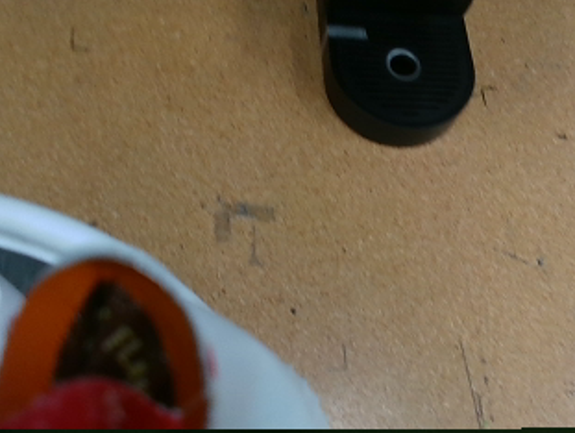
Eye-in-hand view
The distance from the camera to pixel (232, 185) is 0.418 meters.
The distance from the camera to pixel (185, 67) is 0.451 meters.
Going straight from pixel (232, 185) to pixel (185, 67) covers 0.109 meters.
Looking through the camera, pixel (294, 121) is about 0.447 meters away.
Measured from the camera, pixel (56, 134) is 0.414 meters away.
In this image, the depth of pixel (45, 43) is roughly 0.442 meters.
The scene depth at pixel (342, 54) is 0.443 meters.
The distance between the camera and pixel (307, 265) comes out to 0.402 meters.
